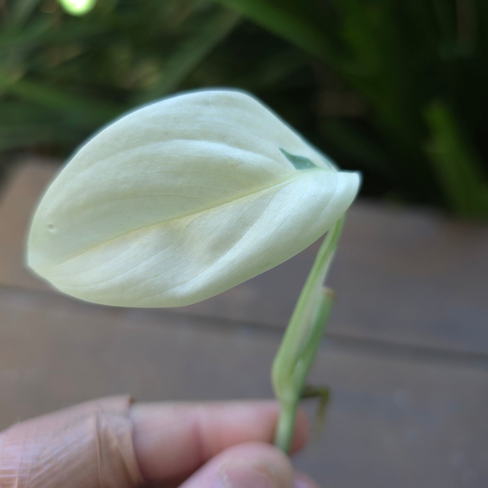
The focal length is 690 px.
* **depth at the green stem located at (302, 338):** 150 millimeters
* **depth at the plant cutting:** 125 millimeters
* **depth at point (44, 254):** 127 millimeters
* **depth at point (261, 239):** 124 millimeters
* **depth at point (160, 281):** 125 millimeters
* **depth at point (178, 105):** 126 millimeters
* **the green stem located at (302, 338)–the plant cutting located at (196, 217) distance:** 42 millimeters
